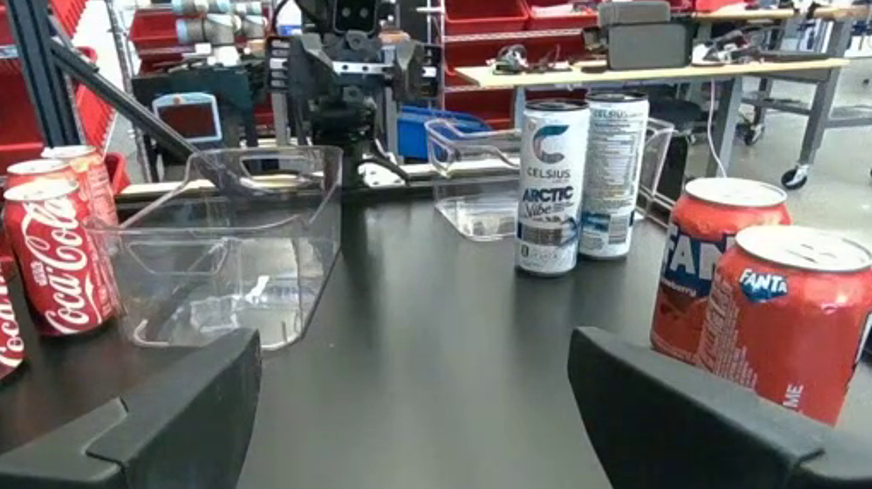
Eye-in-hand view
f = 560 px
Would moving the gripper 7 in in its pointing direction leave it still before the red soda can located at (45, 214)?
Yes
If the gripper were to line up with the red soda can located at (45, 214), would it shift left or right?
Left, no doubt.
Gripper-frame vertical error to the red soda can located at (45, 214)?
It's 2.7 in down.
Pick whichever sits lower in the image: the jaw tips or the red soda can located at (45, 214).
In the image, the jaw tips appear lower than the red soda can located at (45, 214).
